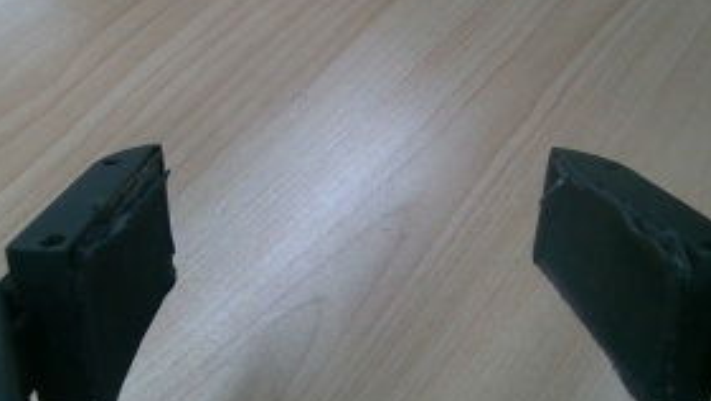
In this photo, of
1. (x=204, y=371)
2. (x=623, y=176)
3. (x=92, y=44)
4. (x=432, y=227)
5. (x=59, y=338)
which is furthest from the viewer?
(x=92, y=44)

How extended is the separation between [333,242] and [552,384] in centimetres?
7.2

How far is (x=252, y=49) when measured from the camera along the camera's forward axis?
0.20m

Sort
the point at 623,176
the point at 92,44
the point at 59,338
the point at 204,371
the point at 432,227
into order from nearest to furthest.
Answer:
the point at 59,338 < the point at 623,176 < the point at 204,371 < the point at 432,227 < the point at 92,44

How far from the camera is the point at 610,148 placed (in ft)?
0.62

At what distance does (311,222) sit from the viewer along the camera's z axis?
0.555 feet

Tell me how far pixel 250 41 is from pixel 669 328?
0.16 meters

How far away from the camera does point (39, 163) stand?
172 millimetres

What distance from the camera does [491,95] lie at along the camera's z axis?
19.4 centimetres

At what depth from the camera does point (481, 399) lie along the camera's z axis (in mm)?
150

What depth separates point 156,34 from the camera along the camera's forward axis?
0.649 ft

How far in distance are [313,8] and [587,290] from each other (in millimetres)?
152

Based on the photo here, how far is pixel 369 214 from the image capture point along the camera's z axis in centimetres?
17.2

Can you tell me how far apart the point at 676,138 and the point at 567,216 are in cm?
11.6

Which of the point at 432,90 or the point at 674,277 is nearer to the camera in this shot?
the point at 674,277

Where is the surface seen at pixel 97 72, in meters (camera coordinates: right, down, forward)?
(-0.092, -0.045, 0.189)

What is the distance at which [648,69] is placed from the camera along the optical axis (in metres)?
0.20

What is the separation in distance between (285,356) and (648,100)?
151 mm

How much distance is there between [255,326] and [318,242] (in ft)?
0.10

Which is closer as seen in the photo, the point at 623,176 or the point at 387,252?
the point at 623,176

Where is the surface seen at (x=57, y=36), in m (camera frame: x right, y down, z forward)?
(-0.110, -0.060, 0.195)

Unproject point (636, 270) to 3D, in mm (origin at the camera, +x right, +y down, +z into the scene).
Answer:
(41, 10, 84)

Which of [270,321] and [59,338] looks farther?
[270,321]
